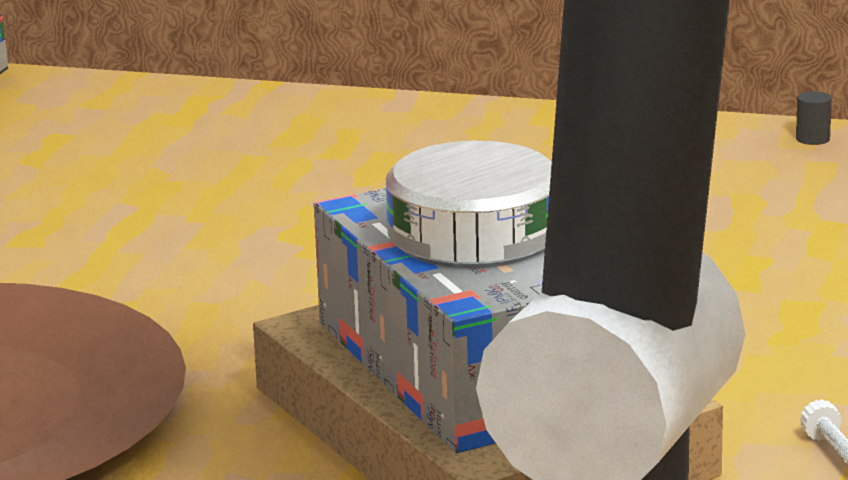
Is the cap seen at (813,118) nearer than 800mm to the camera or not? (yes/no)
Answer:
No.
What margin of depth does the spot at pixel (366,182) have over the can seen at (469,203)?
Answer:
405mm.
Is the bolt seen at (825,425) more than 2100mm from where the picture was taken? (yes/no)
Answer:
No.
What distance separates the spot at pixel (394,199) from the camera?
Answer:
1162mm.
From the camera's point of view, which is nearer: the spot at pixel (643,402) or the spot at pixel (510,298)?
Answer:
The spot at pixel (643,402).
